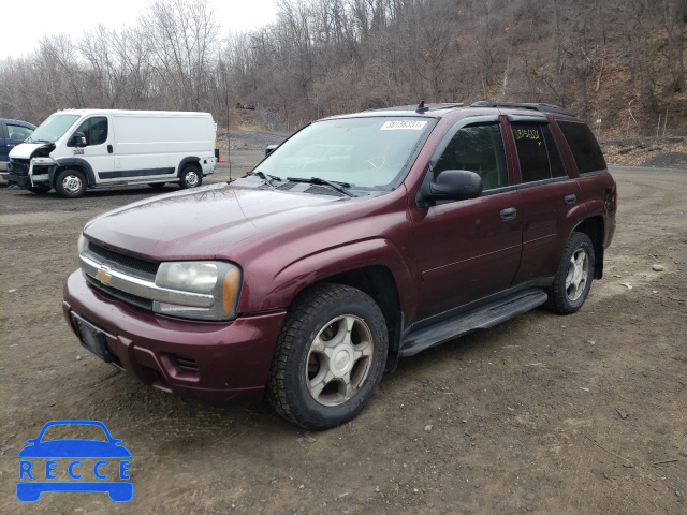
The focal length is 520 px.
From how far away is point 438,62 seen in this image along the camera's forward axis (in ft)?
148

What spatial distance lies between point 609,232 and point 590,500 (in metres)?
3.33

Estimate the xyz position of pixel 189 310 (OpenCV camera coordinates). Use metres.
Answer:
(-0.73, 0.25, 2.44)

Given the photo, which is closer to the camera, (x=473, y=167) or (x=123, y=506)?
(x=123, y=506)

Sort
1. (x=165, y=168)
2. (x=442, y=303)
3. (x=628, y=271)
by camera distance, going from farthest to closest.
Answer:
1. (x=165, y=168)
2. (x=628, y=271)
3. (x=442, y=303)

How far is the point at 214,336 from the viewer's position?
7.79ft

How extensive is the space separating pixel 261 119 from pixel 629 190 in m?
49.3

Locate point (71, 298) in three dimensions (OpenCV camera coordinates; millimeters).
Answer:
(-1572, 239, 2992)

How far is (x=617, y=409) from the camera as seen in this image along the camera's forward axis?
10.2ft

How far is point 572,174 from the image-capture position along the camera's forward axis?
4.47 metres

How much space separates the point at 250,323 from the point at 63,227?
7.85m

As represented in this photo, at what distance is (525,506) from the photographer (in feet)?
7.55

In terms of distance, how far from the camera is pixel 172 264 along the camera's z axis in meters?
2.46

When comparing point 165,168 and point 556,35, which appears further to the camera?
point 556,35

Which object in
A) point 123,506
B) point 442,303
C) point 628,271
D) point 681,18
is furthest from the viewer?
point 681,18

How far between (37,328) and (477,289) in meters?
3.56

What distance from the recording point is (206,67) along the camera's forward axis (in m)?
40.9

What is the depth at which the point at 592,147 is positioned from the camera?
4879 mm

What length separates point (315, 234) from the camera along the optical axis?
105 inches

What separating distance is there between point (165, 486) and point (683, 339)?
13.1ft

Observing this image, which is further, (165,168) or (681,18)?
(681,18)

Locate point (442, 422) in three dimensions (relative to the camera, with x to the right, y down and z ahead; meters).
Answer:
(0.57, 0.94, 2.96)

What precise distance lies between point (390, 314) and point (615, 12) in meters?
42.4
